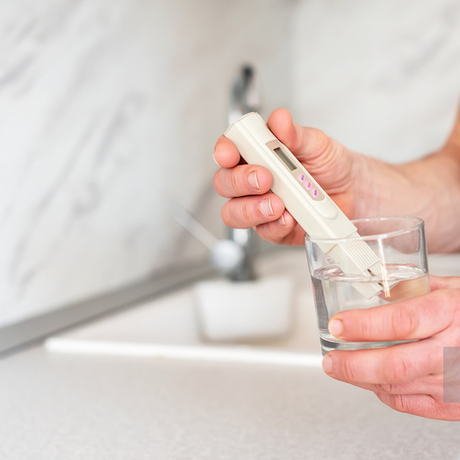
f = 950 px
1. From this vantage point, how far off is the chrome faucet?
112.2 centimetres.
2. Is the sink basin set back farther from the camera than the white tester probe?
Yep.
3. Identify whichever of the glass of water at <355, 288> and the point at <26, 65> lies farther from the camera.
The point at <26, 65>.
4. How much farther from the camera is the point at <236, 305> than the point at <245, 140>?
46.5 centimetres.
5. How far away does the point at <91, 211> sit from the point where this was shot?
103.8 centimetres.
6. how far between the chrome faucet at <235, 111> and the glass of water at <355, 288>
57.4 centimetres.
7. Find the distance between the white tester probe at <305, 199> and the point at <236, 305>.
49.7 centimetres.
